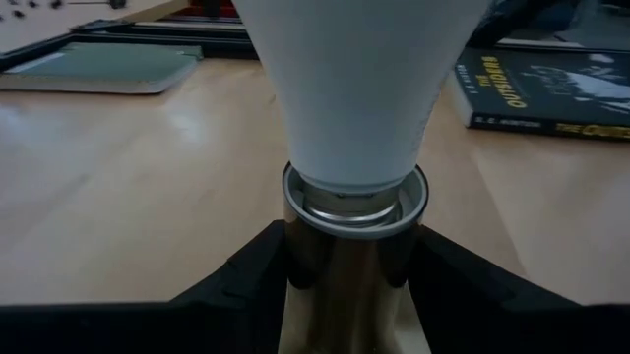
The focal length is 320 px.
- What's the distance between the surface at <220, 132> and the surface at <201, 232>?
- 112 mm
- is the camera less than 400 mm away from the surface at <574, 261>
(Y/N)
- Y
- Which sits further from the lens, the surface at <220, 132> or the surface at <293, 219>?
- the surface at <220, 132>
- What depth would a depth sensor at the camera report for the surface at <246, 152>?
- 240 mm
- Which one is closer up, the surface at <201, 232> or the surface at <126, 91>?
- the surface at <201, 232>
